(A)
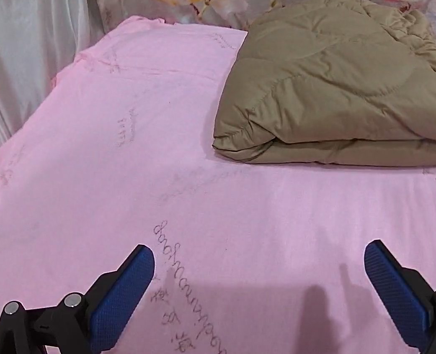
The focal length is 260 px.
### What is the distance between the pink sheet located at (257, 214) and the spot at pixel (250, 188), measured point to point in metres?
0.028

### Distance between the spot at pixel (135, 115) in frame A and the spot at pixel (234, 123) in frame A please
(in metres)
0.187

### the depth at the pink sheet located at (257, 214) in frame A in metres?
0.184

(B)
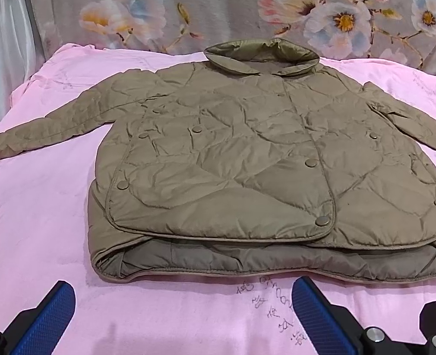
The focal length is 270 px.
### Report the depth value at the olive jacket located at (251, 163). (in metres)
0.302

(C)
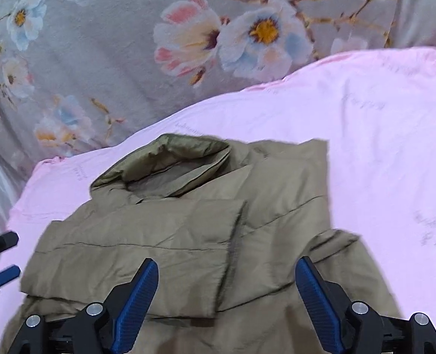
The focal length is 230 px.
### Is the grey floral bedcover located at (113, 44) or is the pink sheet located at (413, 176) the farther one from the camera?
grey floral bedcover

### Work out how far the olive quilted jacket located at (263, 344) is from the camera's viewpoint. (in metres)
0.122

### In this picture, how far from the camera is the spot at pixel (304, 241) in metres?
0.159

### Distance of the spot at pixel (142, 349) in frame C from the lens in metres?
0.140

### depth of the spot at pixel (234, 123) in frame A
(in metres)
0.216

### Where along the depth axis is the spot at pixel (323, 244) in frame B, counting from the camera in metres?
0.205

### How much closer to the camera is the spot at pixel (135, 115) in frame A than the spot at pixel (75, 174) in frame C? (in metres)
0.224

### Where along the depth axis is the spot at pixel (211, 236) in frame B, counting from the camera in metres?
0.214

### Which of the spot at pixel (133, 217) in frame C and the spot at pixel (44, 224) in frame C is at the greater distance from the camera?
spot at pixel (44, 224) in frame C

